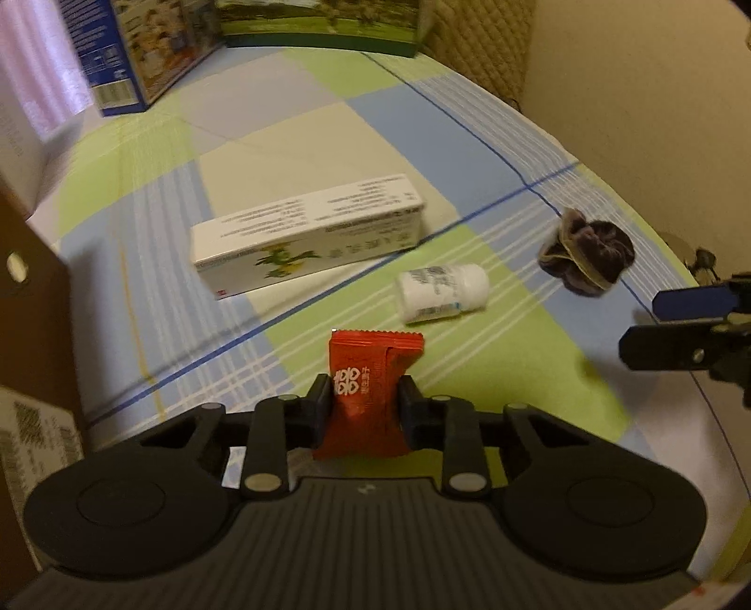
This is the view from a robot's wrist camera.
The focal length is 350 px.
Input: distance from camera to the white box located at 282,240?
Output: About 16.9 centimeters
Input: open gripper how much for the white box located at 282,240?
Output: About 4.3 centimeters
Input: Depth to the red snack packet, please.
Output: About 14.9 centimeters
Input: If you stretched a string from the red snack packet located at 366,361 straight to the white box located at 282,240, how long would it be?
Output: About 7.2 centimeters
